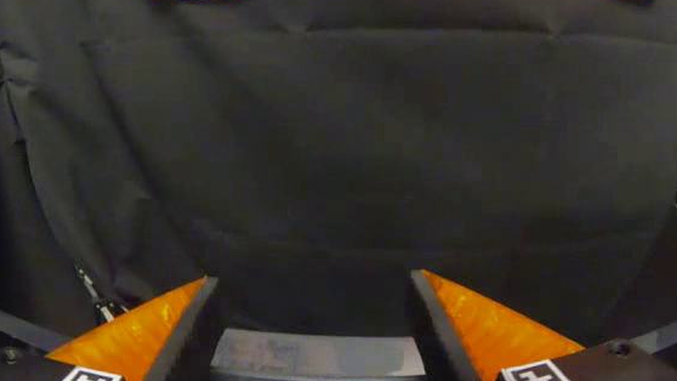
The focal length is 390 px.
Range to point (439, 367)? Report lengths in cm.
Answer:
10.5 cm
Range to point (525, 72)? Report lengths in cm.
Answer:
34.7 cm
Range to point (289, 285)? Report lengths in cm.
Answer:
51.5 cm
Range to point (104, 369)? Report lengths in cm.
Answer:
8.2 cm
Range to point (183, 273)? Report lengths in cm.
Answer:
52.8 cm
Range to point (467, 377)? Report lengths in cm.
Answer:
8.8 cm
